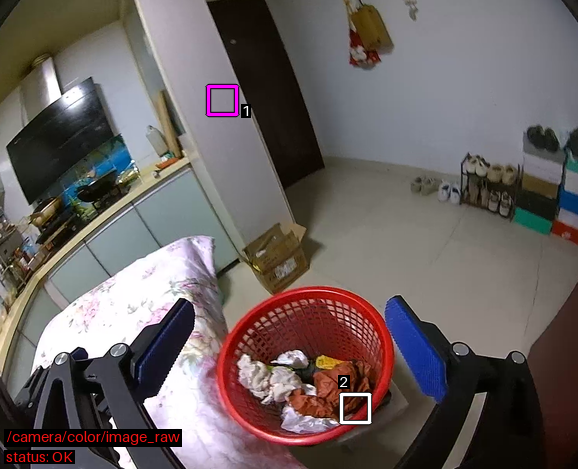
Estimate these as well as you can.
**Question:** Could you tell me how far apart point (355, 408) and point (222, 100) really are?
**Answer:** 113.7 cm

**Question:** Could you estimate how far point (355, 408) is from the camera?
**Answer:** Around 20.5 cm.

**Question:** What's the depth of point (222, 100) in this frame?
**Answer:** Roughly 92.3 cm from the viewpoint.

